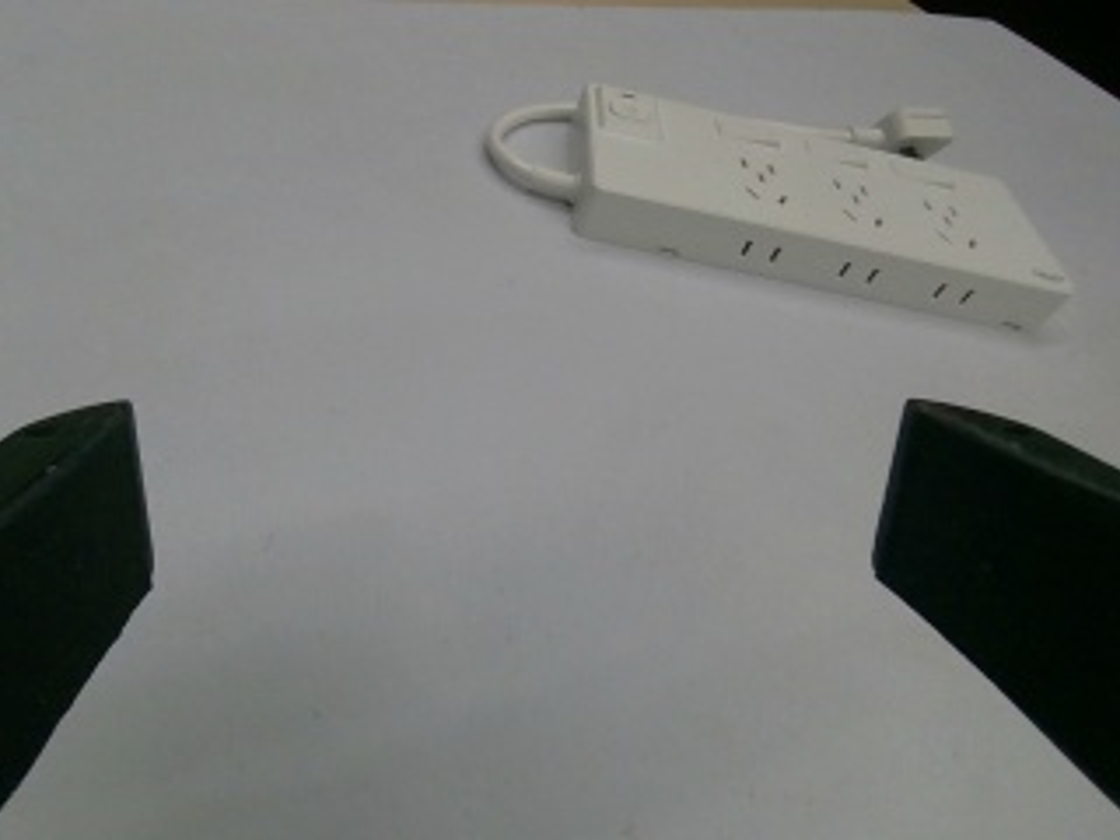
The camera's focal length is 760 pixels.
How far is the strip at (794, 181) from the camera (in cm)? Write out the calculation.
Actual size ≈ 24.5 cm
Endpoints: (501, 118), (1038, 235)
Size in the image = √((1038 − 501)² + (235 − 118)²) = 550 px
Depth = focal length × actual size / size in the image = 760 × 24.5 / 550 = 33.9 cm
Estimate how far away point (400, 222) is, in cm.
28.8
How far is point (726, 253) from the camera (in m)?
0.309
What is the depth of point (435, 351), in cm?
25.0
